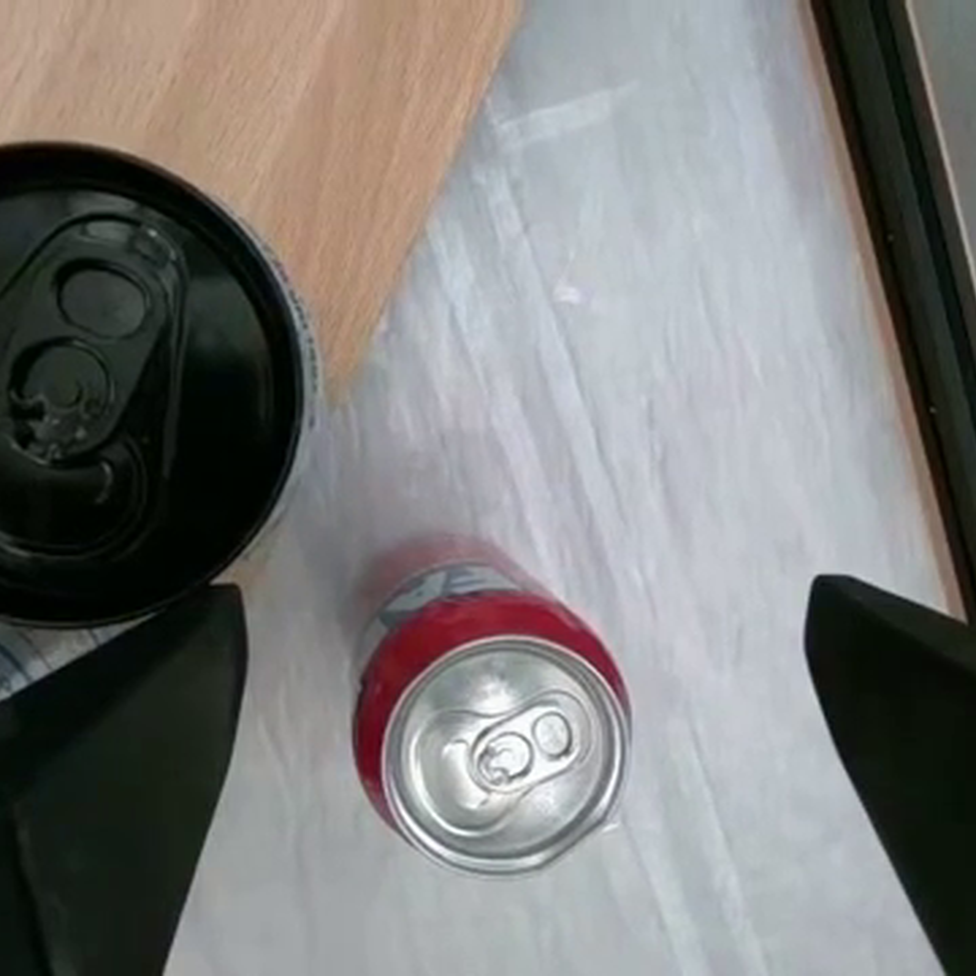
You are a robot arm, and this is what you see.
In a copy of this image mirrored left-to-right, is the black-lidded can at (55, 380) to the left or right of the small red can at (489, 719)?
right
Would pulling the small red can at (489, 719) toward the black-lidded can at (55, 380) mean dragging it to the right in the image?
no
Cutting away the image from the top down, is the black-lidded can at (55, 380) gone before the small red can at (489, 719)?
yes
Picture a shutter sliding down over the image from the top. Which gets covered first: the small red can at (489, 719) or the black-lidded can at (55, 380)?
the black-lidded can
